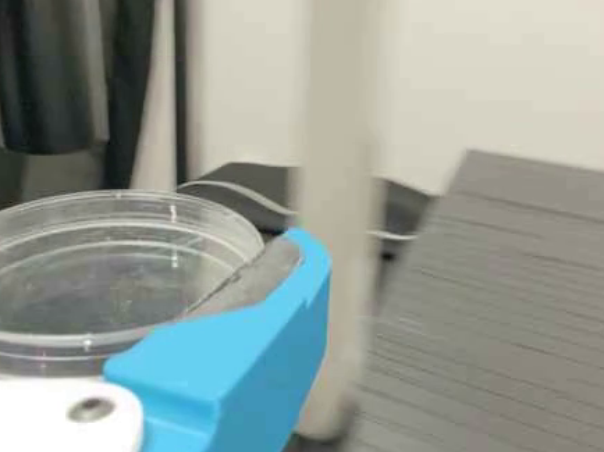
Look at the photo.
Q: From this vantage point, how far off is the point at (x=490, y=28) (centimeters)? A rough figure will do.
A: Roughly 78 centimeters
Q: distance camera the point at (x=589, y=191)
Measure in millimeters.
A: Roughly 581 millimeters
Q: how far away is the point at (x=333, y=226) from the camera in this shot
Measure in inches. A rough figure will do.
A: Roughly 9 inches
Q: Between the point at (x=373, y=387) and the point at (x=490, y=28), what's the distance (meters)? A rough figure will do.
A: Roughly 0.61 meters
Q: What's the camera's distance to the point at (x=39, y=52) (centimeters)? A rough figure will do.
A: Roughly 23 centimeters
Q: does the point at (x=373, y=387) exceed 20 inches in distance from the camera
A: No
